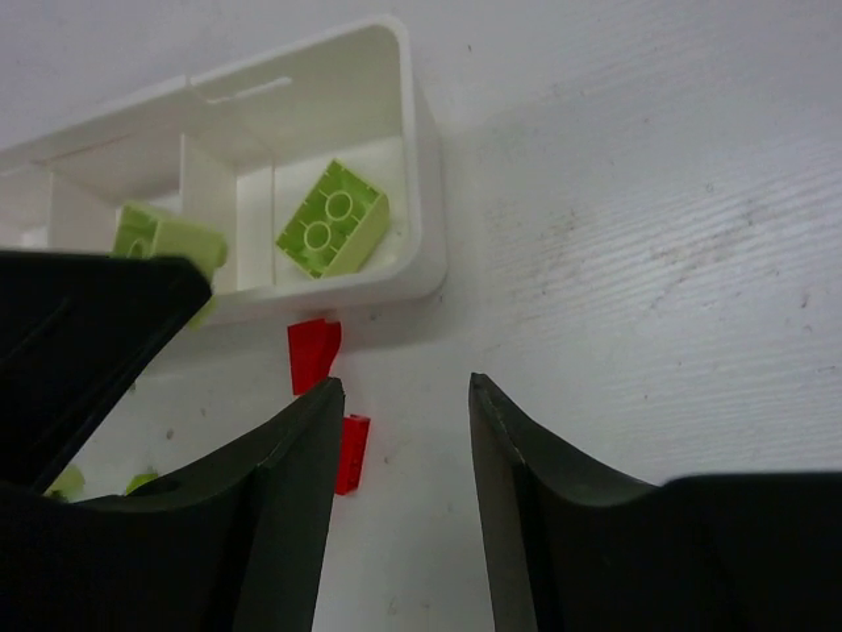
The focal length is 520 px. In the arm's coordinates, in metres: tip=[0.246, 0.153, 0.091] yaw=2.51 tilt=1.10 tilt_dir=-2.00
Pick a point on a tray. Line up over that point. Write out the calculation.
Tray: pixel (424, 173)
Where the gripper would land: (476, 396)
Error right in the image ≈ -0.004 m
Error up in the image ≈ 0.078 m
Image right, in the arm's axes = (cos(yaw), sin(yaw)) = (cos(2.51), sin(2.51)) = (-0.807, 0.590)
Image up, in the arm's axes = (-sin(yaw), cos(yaw)) = (-0.590, -0.807)
Move = error right × image right + error up × image up = -0.004 × (-0.807, 0.590) + 0.078 × (-0.590, -0.807) = (-0.043, -0.065) m
Target = tip + move = (0.246, 0.153) + (-0.043, -0.065) = (0.203, 0.088) m
Length of the move = √((-0.043)² + (-0.065)²) = 0.078 m
Lined up to begin with (within 0.02 m)? 0.078 ≥ 0.02, so no
